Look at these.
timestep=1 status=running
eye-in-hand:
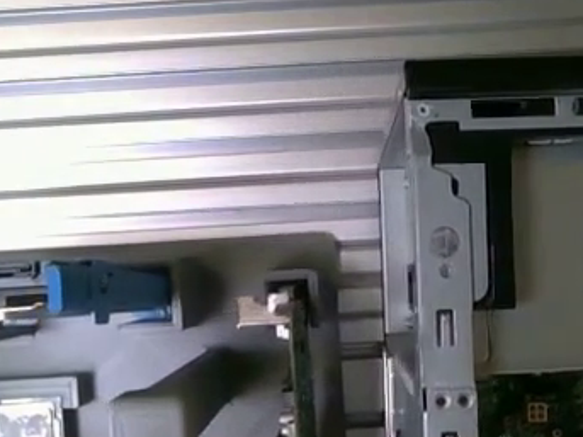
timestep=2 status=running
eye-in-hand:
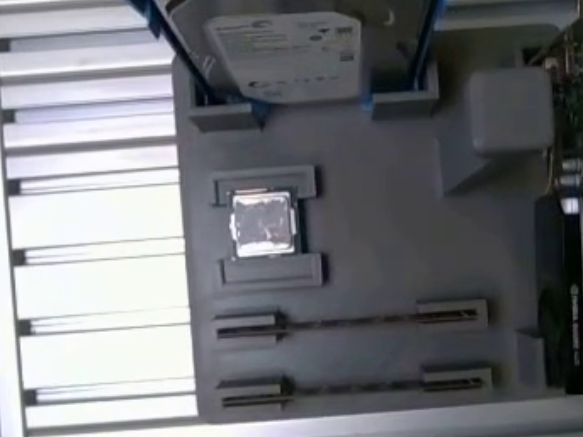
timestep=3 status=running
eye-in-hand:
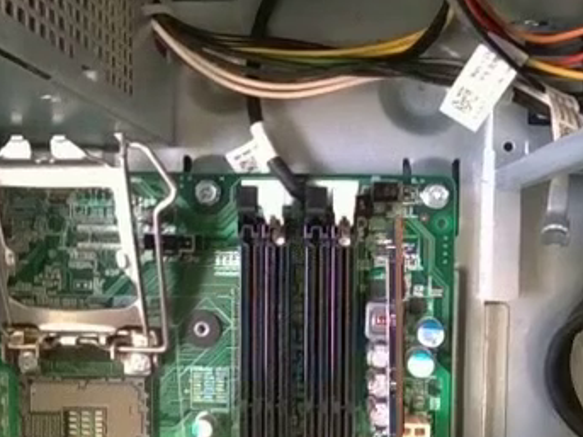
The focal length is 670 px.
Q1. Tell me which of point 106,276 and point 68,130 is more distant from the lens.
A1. Point 106,276

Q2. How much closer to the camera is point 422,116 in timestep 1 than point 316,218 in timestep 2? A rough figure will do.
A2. 16 centimetres

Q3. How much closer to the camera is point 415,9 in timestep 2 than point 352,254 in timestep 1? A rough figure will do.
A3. 12 centimetres

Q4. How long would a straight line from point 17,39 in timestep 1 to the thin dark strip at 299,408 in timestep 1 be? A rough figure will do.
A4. 27 centimetres

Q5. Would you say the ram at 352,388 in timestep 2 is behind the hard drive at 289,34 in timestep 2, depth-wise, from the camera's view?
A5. Yep

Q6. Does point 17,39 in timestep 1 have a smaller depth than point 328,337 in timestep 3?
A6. Nope

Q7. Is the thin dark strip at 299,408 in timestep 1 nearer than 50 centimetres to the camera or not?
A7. Yep

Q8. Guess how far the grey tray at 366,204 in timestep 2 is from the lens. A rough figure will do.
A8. 37 centimetres

